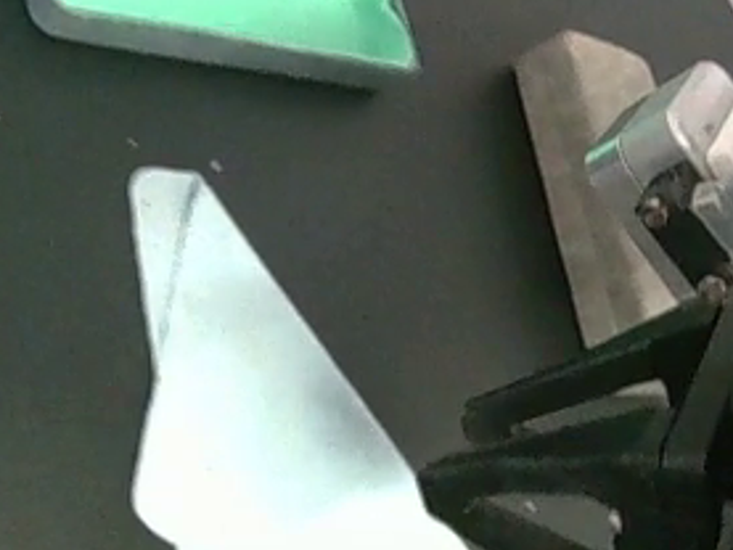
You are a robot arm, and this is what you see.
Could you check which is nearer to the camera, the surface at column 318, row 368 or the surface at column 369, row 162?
the surface at column 318, row 368

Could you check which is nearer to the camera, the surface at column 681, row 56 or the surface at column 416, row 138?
the surface at column 416, row 138

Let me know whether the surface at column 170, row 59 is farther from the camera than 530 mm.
no

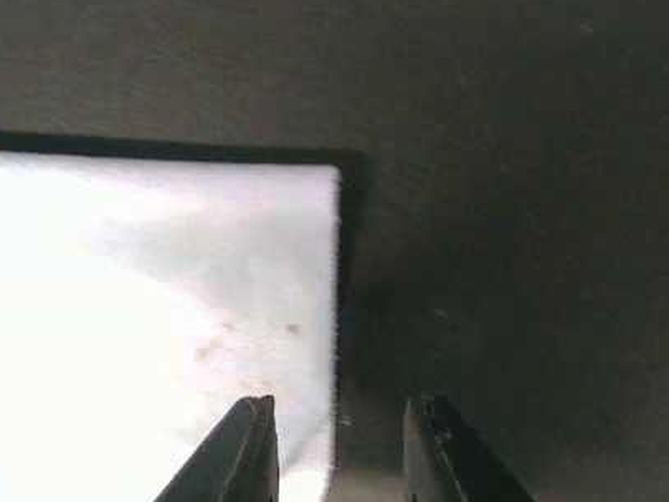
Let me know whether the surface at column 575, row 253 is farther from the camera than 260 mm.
no

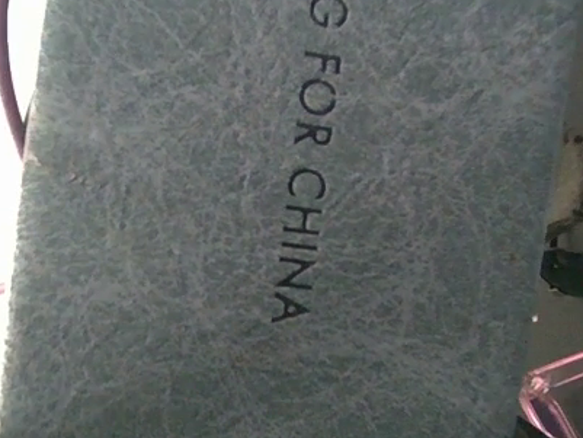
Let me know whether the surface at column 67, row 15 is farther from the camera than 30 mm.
yes

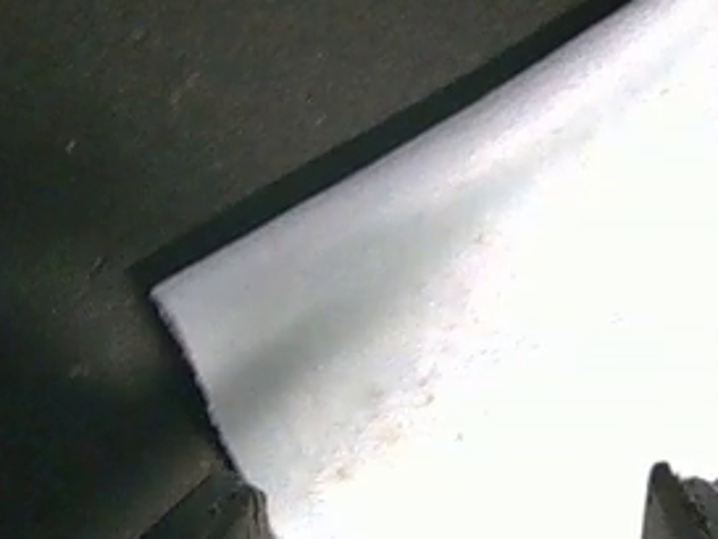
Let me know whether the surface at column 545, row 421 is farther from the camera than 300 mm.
no

